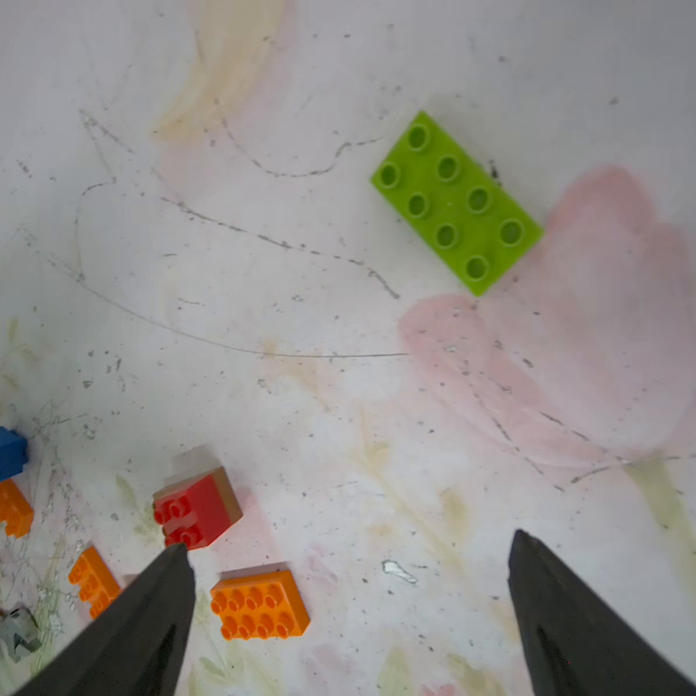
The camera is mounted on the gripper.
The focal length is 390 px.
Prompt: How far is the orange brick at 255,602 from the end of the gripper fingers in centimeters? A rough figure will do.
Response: 17 centimetres

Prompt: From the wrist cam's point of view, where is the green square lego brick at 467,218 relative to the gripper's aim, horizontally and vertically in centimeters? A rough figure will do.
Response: right by 4 centimetres, up by 6 centimetres

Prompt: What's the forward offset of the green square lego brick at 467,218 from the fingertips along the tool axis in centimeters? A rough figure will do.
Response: 9 centimetres

